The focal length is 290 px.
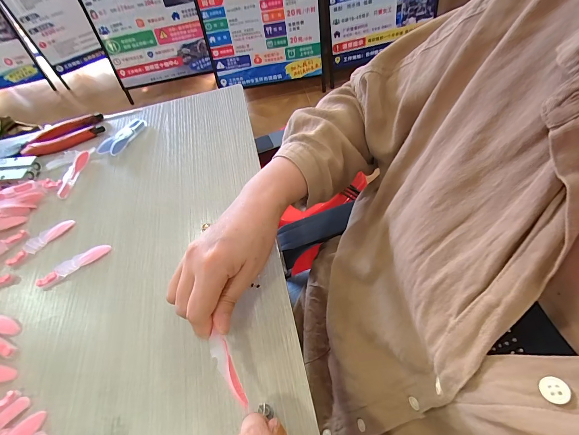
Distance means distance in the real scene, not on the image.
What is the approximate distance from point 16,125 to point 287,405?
1.77 m

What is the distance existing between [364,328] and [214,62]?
5.276 ft

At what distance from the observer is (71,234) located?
349 millimetres

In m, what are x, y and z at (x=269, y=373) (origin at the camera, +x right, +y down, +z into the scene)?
(-0.017, 0.130, 0.242)

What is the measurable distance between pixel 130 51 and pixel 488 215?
7.048 feet

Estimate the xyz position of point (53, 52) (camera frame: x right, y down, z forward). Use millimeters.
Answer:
(-1672, -1166, 2057)

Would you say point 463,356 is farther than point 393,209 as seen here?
No

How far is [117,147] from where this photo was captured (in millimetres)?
414

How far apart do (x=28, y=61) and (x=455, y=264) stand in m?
2.77

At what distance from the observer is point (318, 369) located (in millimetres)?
371

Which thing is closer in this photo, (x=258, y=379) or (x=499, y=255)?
(x=499, y=255)

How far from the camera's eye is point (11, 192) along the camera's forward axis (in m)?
0.38

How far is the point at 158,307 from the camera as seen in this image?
0.939ft

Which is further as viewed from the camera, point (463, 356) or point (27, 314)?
point (27, 314)

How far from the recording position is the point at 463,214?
19.3 cm

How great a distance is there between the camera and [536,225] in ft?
0.51

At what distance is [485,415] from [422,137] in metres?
0.20

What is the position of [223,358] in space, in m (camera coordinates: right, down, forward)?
(-0.050, 0.108, 0.223)

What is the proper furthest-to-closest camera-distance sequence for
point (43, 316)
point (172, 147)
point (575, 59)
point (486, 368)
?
point (172, 147), point (43, 316), point (486, 368), point (575, 59)

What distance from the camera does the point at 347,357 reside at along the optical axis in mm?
315

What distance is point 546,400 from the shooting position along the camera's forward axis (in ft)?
0.46

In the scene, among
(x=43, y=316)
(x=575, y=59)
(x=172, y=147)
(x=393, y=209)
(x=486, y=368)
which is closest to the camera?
(x=575, y=59)
